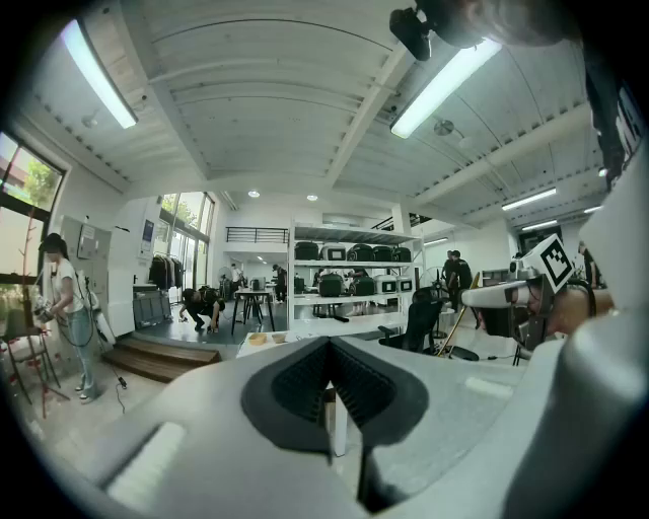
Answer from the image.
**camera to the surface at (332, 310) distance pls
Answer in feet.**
About 12.3 ft.

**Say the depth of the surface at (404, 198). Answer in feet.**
About 8.8 ft.

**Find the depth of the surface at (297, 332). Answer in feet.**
About 4.3 ft.

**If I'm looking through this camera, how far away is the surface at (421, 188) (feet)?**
About 8.0 ft.

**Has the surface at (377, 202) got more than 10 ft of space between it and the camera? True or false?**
False.

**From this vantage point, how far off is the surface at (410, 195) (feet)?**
About 8.9 ft.

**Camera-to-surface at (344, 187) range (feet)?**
About 7.7 ft.

